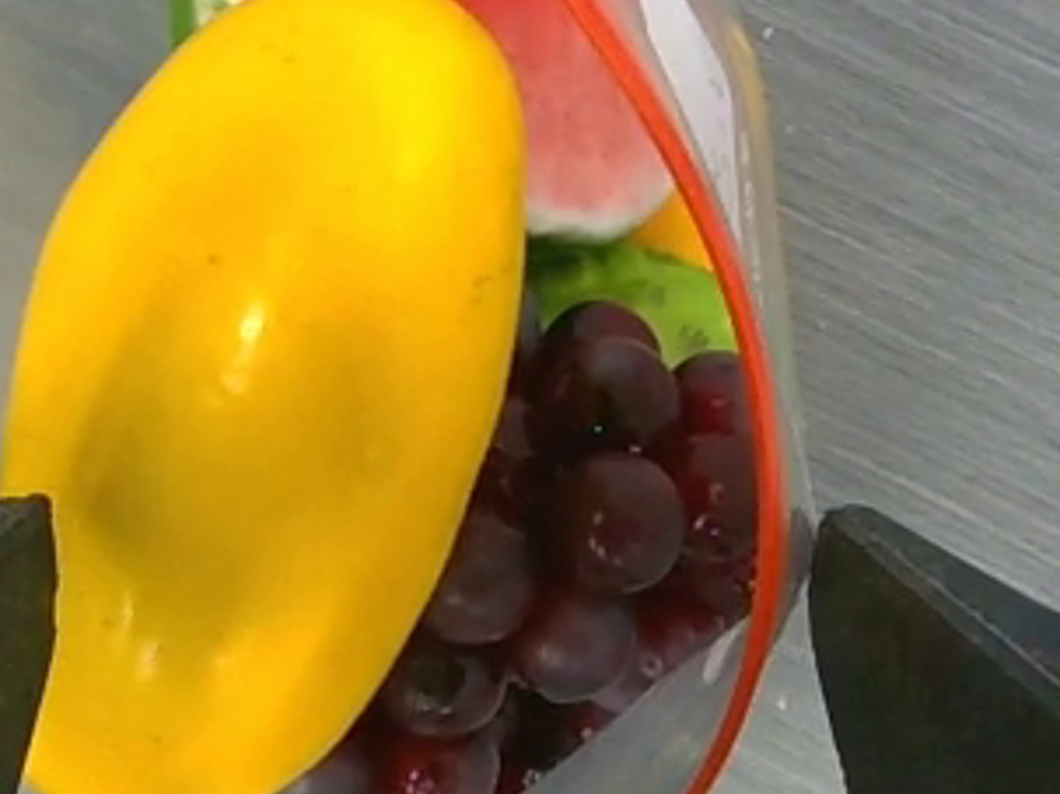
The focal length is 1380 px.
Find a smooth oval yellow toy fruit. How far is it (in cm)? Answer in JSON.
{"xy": [274, 295], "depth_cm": 15.3}
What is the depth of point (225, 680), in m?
0.161
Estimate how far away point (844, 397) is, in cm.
37.1
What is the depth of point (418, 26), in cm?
16.6
